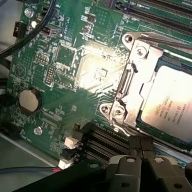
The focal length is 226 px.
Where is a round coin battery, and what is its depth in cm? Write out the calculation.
Location: (29, 100)
Edge pixels: (27, 88), (32, 112)
Size in pixels = sqrt((32 - 27)^2 + (112 - 88)^2) = 25 px
Actual size ≈ 2.1 cm
Depth = focal length * actual size / size in pixels = 226 * 2.1 / 25 = 19.0 cm
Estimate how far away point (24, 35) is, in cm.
18.8
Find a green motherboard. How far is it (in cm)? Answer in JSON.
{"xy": [72, 50], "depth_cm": 17.4}
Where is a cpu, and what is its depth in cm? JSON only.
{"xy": [180, 104], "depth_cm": 14.5}
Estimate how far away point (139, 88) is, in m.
0.153
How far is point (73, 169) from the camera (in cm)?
9.5
